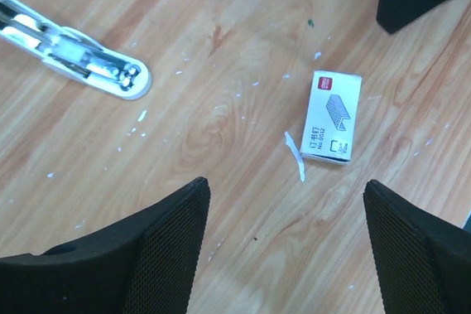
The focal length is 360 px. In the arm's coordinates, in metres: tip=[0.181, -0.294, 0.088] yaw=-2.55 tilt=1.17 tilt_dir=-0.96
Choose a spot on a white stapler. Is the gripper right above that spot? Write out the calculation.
White stapler: pixel (65, 49)
Going straight down, the gripper lands at: (292, 207)
Gap right in the picture: about -0.147 m
Gap up in the picture: about 0.095 m
Picture right, in the arm's axes = (cos(yaw), sin(yaw)) = (cos(-2.55), sin(-2.55)) = (-0.830, -0.558)
Picture up, in the arm's axes = (-sin(yaw), cos(yaw)) = (0.558, -0.830)
Move = gap right * picture right + gap up * picture up = -0.147 * (-0.830, -0.558) + 0.095 * (0.558, -0.830) = (0.175, 0.003) m
Target = tip + move = (0.181, -0.294) + (0.175, 0.003) = (0.356, -0.291) m
Length of the move = sqrt(0.175^2 + 0.003^2) = 0.175 m
Lined up (within 0.02 m)? 0.175 >= 0.02, so no
